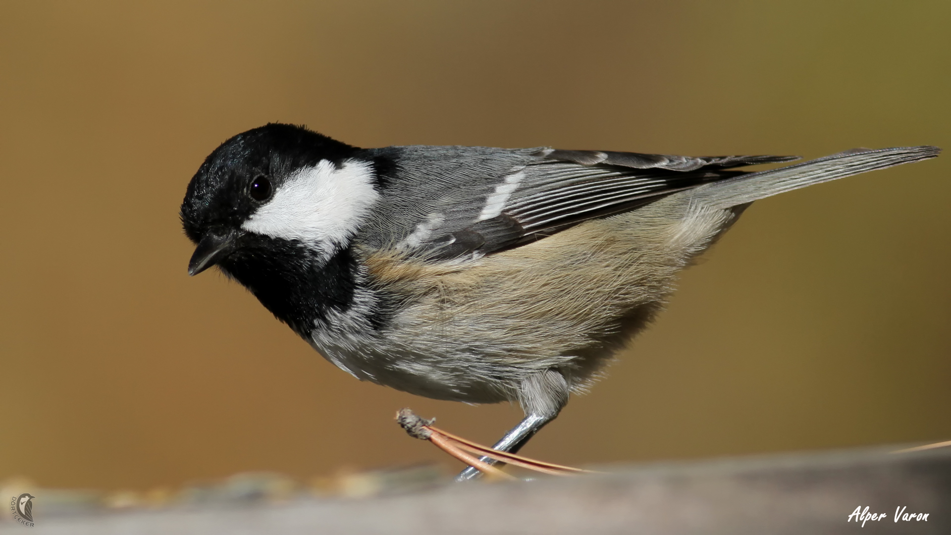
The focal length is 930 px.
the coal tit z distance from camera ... 141 mm
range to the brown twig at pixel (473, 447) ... 109 mm
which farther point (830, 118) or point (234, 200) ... point (830, 118)
